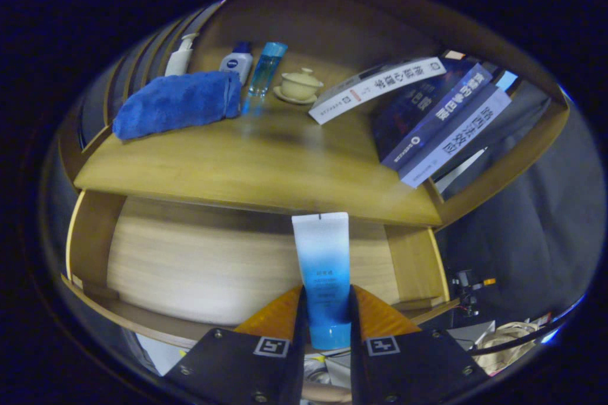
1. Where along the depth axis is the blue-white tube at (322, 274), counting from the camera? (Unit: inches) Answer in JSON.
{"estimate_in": 4.9}
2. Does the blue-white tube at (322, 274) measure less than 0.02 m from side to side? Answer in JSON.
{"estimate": false}
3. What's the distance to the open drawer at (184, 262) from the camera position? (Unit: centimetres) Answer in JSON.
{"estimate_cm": 19.9}
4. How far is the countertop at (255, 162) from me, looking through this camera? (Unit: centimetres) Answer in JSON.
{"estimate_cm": 19.6}
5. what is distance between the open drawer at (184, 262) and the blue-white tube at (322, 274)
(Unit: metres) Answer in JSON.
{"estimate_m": 0.209}
